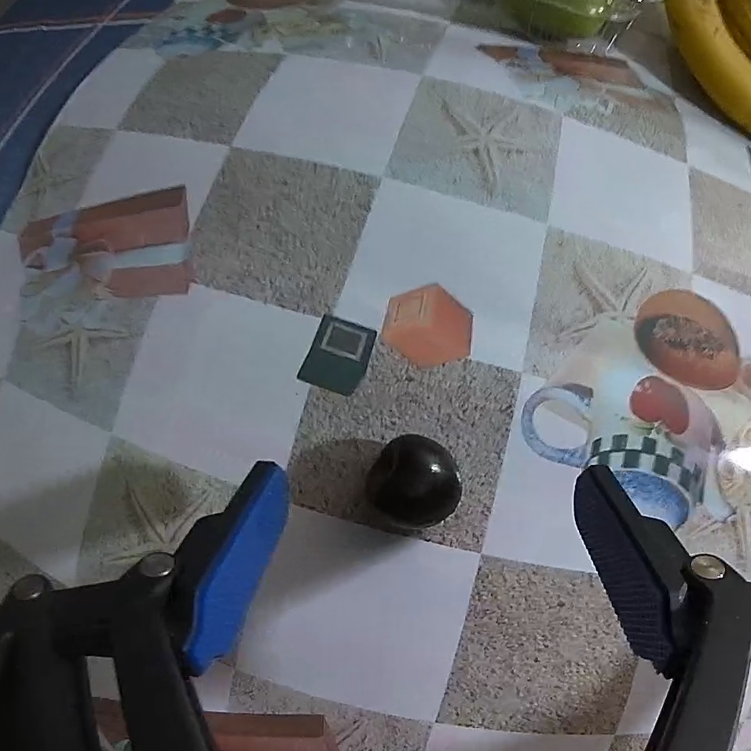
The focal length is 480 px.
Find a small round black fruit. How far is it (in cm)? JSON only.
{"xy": [412, 481], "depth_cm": 12.7}
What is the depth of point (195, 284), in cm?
16.1
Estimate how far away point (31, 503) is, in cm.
12.8
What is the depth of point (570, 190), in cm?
18.7
